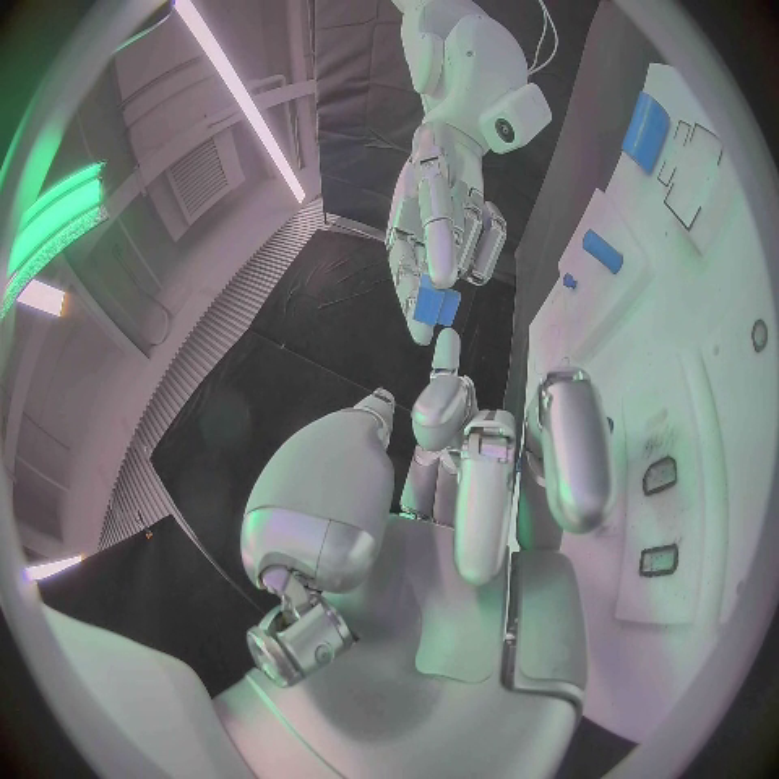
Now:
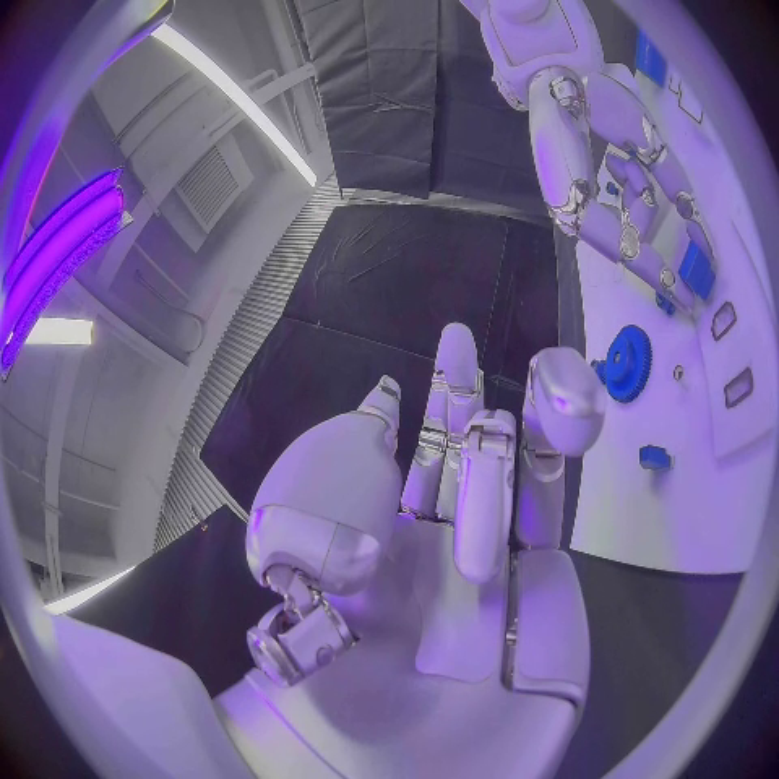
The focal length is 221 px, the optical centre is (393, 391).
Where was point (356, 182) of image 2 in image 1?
[339, 210]
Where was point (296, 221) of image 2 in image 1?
[277, 234]
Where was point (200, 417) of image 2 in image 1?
[155, 417]
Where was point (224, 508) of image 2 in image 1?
[170, 518]
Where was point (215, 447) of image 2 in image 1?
[166, 452]
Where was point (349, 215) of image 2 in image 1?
[329, 240]
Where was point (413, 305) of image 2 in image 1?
[376, 345]
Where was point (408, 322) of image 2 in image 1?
[370, 361]
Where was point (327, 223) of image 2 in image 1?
[307, 243]
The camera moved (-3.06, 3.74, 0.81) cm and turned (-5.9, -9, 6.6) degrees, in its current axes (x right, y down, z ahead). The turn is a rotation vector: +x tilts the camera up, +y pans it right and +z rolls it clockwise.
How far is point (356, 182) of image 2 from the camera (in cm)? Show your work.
Same point in image 1: (339, 210)
Lens distortion: too large to triangulate
Depth by eye ≈ 109.9 cm
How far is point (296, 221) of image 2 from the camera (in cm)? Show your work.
Same point in image 1: (277, 234)
Lens distortion: too large to triangulate
Depth by eye ≈ 135.6 cm
